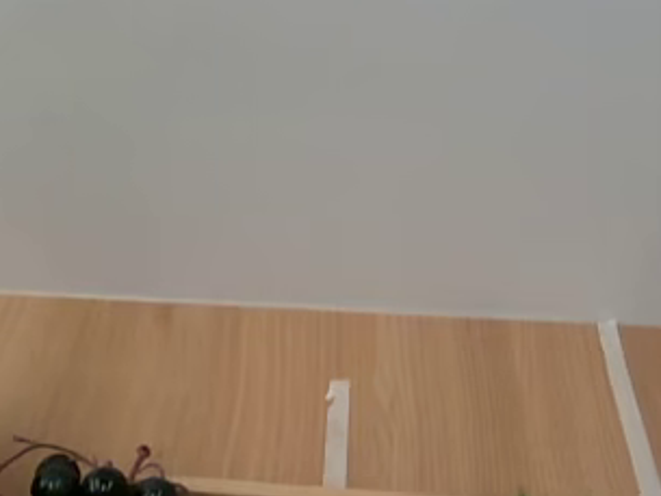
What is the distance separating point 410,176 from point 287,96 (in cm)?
8.1

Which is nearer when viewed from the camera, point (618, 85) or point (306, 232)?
point (618, 85)

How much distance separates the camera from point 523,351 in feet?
1.646

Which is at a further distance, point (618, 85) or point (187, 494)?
point (618, 85)

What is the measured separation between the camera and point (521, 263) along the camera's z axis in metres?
0.498

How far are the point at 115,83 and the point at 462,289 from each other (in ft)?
0.762

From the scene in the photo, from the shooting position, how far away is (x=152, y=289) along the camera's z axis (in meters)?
0.527

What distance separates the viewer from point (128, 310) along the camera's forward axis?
52.4 cm

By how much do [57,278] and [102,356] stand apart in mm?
65

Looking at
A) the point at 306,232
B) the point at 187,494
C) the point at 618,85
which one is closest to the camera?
the point at 187,494

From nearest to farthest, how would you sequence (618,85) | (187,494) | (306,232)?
(187,494) → (618,85) → (306,232)

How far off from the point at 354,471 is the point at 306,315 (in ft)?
0.399

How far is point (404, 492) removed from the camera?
0.394m

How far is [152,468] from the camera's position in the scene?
430 mm

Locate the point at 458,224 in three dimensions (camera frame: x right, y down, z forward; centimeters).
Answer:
(7.2, -1.3, 48.3)

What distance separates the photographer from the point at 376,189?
0.470 meters

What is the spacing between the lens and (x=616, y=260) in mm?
493

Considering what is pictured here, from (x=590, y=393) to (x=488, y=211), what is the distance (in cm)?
12.0

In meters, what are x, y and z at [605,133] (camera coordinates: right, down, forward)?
(0.141, -0.058, 0.440)

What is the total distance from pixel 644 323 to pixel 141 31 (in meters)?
0.341

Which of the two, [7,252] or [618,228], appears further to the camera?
[7,252]

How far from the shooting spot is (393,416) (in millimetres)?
462

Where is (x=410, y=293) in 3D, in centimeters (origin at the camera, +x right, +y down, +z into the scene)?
(4.9, 2.9, 51.7)
